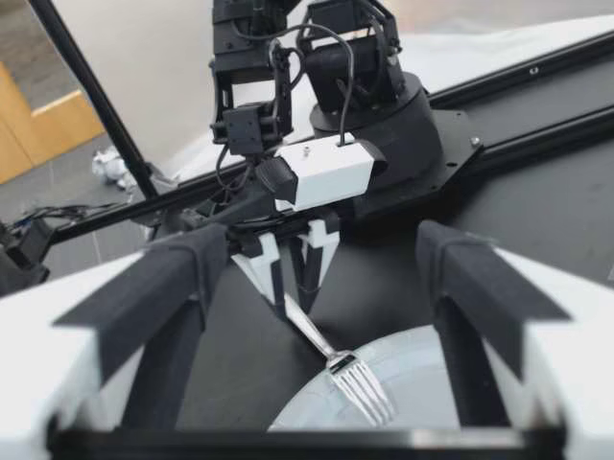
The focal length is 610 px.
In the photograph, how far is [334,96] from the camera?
0.58m

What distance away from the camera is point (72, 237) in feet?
2.83

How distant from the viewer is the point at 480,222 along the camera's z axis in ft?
1.86

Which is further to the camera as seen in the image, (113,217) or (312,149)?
(113,217)

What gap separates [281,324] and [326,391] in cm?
11.1

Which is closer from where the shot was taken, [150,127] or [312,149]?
[312,149]

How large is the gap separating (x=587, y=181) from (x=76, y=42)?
0.59 meters

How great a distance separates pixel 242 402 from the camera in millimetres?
488

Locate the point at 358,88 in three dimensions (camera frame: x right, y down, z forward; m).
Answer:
(0.050, -0.140, 0.569)

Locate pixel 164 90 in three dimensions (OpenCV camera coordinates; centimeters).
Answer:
(-18.5, -19.7, 81.1)

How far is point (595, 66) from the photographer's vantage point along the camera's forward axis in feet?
2.37

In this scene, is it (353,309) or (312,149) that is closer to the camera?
(312,149)

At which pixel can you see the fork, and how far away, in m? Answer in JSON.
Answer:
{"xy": [350, 374], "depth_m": 0.455}

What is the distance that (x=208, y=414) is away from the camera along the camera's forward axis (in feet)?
1.61

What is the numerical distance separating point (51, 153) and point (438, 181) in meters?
3.40

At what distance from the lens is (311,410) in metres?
0.45

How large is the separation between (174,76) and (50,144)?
3057 mm

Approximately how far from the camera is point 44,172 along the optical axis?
339.9 cm
